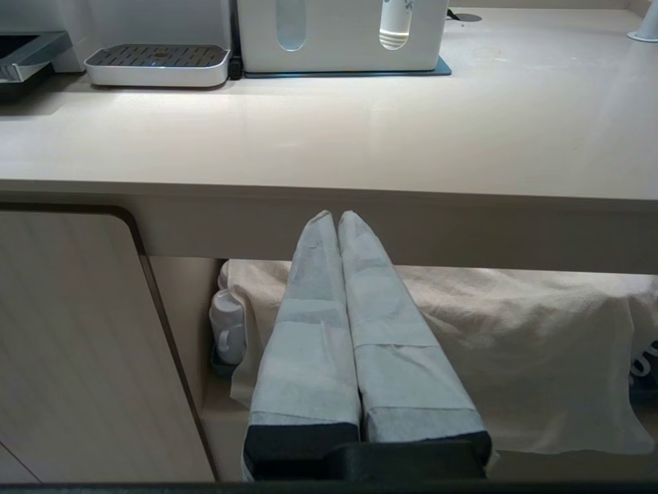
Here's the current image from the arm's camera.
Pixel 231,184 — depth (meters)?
0.422 m.
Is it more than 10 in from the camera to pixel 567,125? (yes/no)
Yes.
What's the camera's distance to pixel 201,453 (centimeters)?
81.3 cm.
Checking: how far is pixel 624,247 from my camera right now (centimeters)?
46.8 cm.
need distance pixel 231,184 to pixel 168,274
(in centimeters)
20.5 cm.
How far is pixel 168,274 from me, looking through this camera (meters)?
0.564 m.
